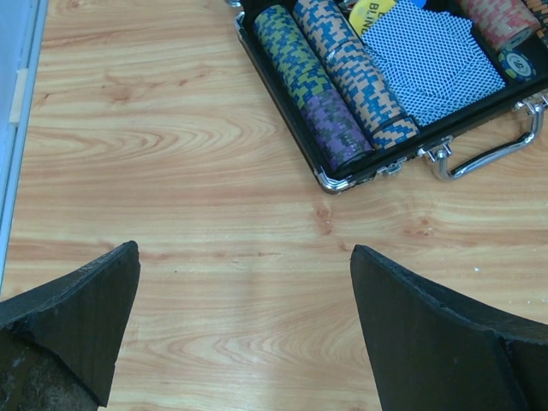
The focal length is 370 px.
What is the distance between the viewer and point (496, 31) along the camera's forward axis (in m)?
0.350

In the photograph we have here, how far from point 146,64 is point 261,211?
21.4cm

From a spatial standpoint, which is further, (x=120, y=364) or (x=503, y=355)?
(x=120, y=364)

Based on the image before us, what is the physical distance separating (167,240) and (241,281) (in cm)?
8.3

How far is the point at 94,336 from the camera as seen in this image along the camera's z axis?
0.100 meters

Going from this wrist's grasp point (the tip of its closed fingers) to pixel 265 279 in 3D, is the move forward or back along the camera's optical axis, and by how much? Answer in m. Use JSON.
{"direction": "forward", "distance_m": 0.193}

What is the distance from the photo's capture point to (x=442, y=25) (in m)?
0.365

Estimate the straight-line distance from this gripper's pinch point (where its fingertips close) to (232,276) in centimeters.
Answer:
20.2

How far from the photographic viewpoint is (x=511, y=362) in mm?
64

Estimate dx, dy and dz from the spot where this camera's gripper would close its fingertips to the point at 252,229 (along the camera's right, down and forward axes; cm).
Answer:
(-0.9, 0.4, 20.5)

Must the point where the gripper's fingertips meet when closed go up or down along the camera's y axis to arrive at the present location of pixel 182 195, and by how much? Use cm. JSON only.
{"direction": "up", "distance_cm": 2.9}

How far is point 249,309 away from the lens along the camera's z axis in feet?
1.101

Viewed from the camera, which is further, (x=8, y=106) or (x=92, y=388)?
(x=8, y=106)

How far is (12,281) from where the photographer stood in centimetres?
35.2

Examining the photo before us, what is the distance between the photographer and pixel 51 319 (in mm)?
76

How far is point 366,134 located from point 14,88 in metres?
0.446

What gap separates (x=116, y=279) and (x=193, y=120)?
292 mm

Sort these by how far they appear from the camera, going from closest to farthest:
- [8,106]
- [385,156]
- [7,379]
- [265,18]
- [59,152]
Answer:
[7,379] < [385,156] < [265,18] < [59,152] < [8,106]

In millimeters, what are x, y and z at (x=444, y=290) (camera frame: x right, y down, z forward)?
(45, 23, 102)

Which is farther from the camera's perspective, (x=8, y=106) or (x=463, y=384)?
(x=8, y=106)

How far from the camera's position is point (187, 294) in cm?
34.2

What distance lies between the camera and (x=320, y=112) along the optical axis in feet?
1.085

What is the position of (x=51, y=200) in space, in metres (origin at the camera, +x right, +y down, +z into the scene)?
(-0.234, -0.005, 0.371)

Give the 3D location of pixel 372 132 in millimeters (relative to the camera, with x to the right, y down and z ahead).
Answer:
(85, -64, 331)

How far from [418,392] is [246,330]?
0.252m

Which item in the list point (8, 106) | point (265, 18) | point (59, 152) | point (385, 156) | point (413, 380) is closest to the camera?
point (413, 380)

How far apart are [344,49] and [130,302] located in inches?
11.81
